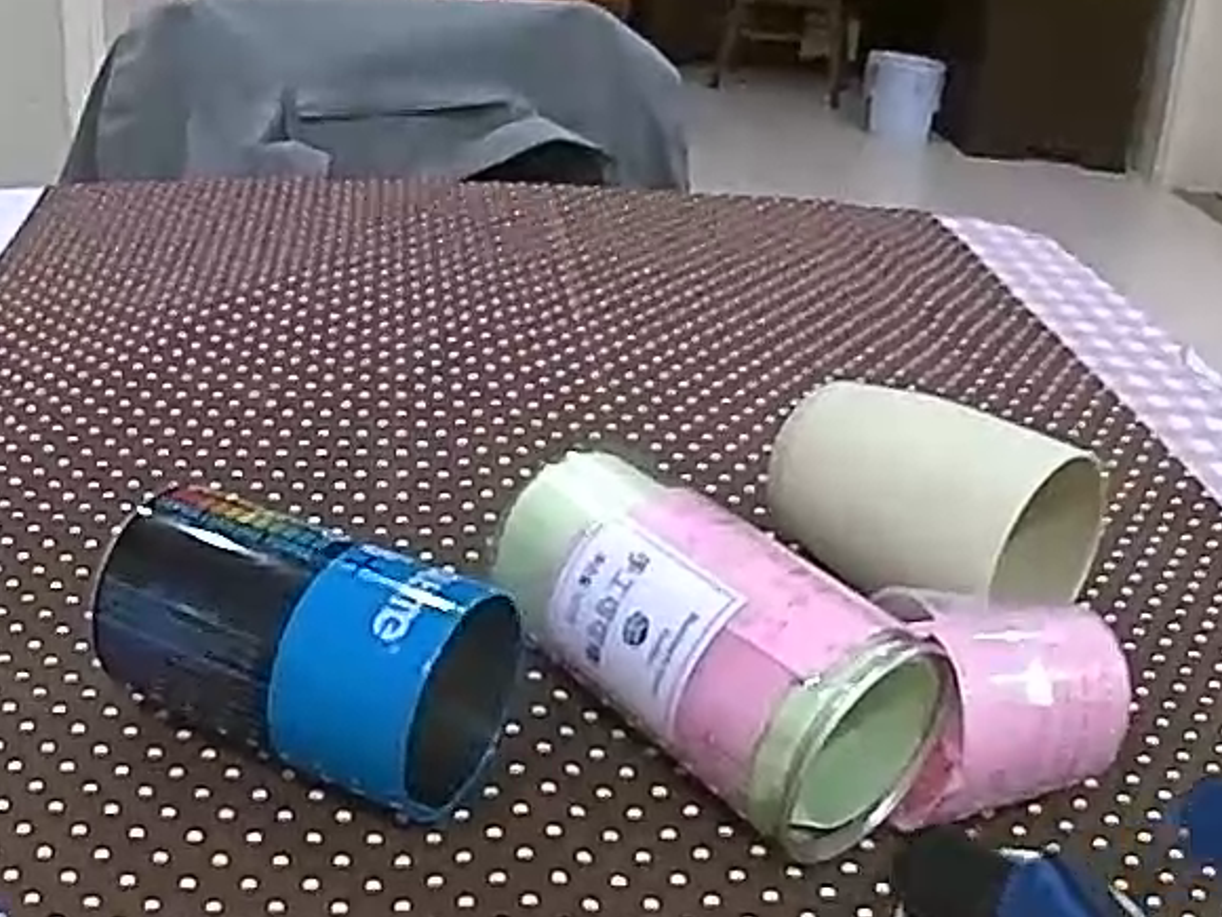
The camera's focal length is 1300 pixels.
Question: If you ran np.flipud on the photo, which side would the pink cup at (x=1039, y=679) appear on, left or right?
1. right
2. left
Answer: 1

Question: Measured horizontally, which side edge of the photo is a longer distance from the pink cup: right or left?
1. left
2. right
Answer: 1

